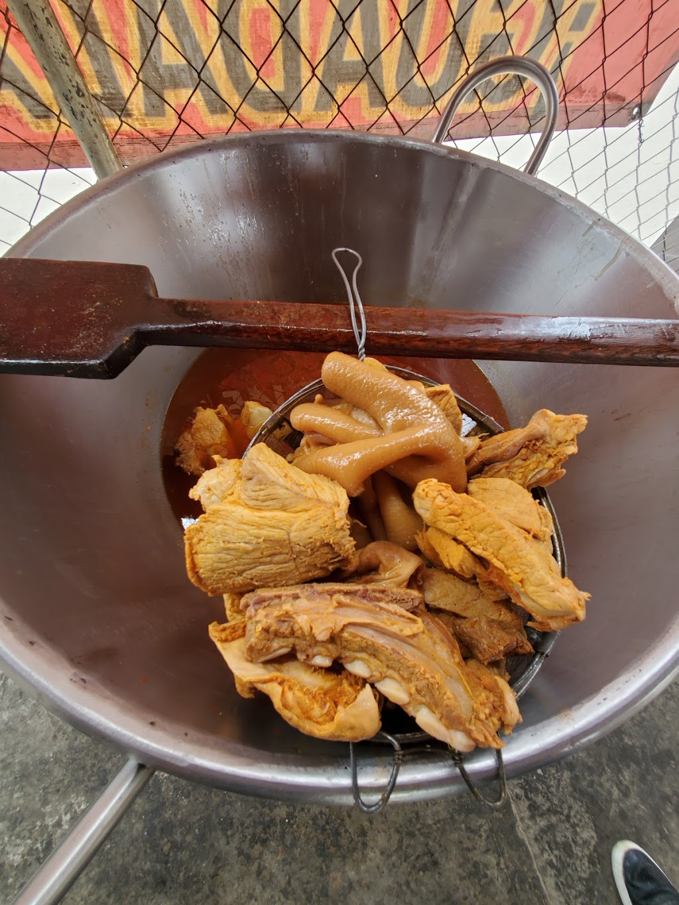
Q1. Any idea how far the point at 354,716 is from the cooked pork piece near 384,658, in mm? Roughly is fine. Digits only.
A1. 40

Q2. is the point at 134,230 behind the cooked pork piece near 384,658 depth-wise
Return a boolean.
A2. True

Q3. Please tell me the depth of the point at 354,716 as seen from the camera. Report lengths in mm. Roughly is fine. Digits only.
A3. 322

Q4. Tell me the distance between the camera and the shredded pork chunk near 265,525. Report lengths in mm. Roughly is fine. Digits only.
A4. 375

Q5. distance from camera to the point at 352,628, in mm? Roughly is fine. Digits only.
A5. 343

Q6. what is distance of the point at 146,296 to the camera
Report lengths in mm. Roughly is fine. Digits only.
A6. 413

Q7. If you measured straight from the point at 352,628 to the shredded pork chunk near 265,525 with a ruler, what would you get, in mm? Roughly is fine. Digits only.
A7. 94

